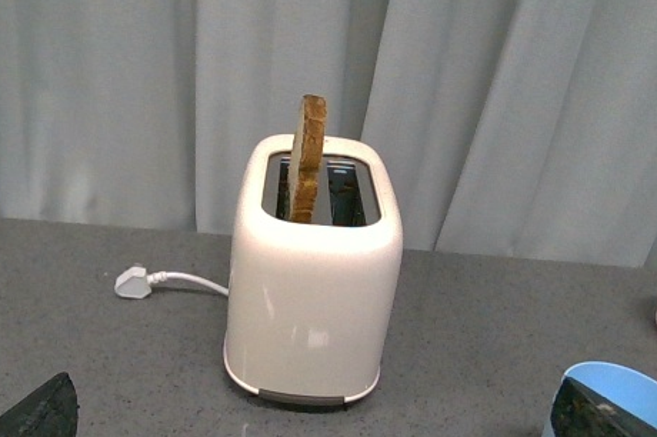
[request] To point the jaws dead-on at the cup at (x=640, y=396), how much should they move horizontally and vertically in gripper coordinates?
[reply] 26 centimetres right, then 20 centimetres down
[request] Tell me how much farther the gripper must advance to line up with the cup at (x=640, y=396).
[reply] approx. 23 centimetres
